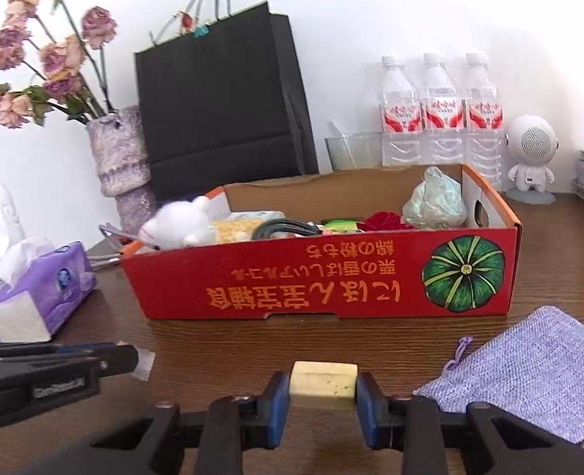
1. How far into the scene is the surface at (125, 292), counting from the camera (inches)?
Roughly 15.8 in from the viewpoint.
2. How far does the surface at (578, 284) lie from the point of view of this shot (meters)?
The camera is 0.237 m from the surface at (578, 284).
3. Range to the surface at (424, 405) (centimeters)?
Depth: 8.2 cm.
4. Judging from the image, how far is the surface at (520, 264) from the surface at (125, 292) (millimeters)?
About 433 mm.
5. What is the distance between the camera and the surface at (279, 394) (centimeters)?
I'd say 10.3 cm.
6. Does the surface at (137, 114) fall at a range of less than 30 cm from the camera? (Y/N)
N
